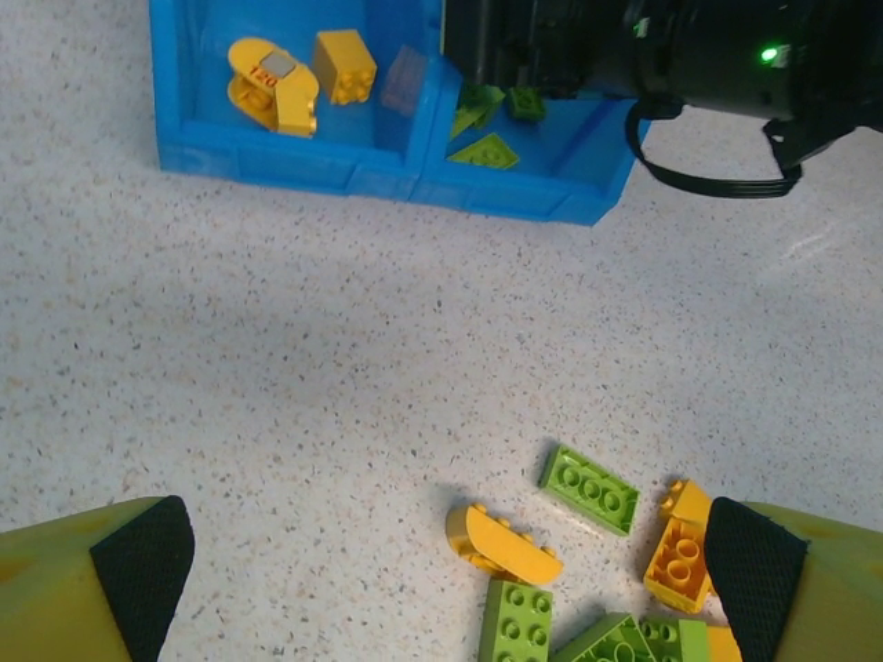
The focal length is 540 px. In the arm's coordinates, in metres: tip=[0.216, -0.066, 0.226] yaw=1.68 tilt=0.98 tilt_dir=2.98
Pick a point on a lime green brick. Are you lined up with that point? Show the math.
Lime green brick: at (679, 640)
Where the gripper would land if lowered straight down: (293, 567)
Offset right in the picture ≈ 0.214 m
Offset up in the picture ≈ -0.034 m
Picture right, in the arm's axes = (cos(yaw), sin(yaw)) = (cos(1.68), sin(1.68)) = (-0.109, 0.994)
Picture up, in the arm's axes = (-sin(yaw), cos(yaw)) = (-0.994, -0.109)
Move = offset right * picture right + offset up * picture up = 0.214 * (-0.109, 0.994) + (-0.034) * (-0.994, -0.109) = (0.010, 0.216) m
New position = tip + move = (0.216, -0.066) + (0.010, 0.216) = (0.226, 0.150) m
Distance to move = sqrt(0.010^2 + 0.216^2) = 0.216 m
Lined up (within 0.02 m)? 0.216 >= 0.02, so no
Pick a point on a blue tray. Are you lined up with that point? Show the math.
Blue tray: at (200, 137)
Where the gripper would land if lowered straight down: (293, 567)
Offset right in the picture ≈ -0.085 m
Offset up in the picture ≈ 0.215 m
Picture right, in the arm's axes = (cos(yaw), sin(yaw)) = (cos(1.68), sin(1.68)) = (-0.109, 0.994)
Picture up, in the arm's axes = (-sin(yaw), cos(yaw)) = (-0.994, -0.109)
Move = offset right * picture right + offset up * picture up = -0.085 * (-0.109, 0.994) + 0.215 * (-0.994, -0.109) = (-0.204, -0.108) m
New position = tip + move = (0.216, -0.066) + (-0.204, -0.108) = (0.012, -0.174) m
Distance to move = sqrt((-0.204)^2 + (-0.108)^2) = 0.231 m
Lined up (within 0.02 m)? 0.231 >= 0.02, so no
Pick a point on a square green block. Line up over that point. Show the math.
Square green block: at (599, 495)
Where the gripper would land if lowered straight down: (293, 567)
Offset right in the picture ≈ 0.184 m
Offset up in the picture ≈ 0.046 m
Picture right, in the arm's axes = (cos(yaw), sin(yaw)) = (cos(1.68), sin(1.68)) = (-0.109, 0.994)
Picture up, in the arm's axes = (-sin(yaw), cos(yaw)) = (-0.994, -0.109)
Move = offset right * picture right + offset up * picture up = 0.184 * (-0.109, 0.994) + 0.046 * (-0.994, -0.109) = (-0.066, 0.178) m
New position = tip + move = (0.216, -0.066) + (-0.066, 0.178) = (0.150, 0.112) m
Distance to move = sqrt((-0.066)^2 + 0.178^2) = 0.190 m
Already lined up (within 0.02 m)? 0.190 >= 0.02, so no
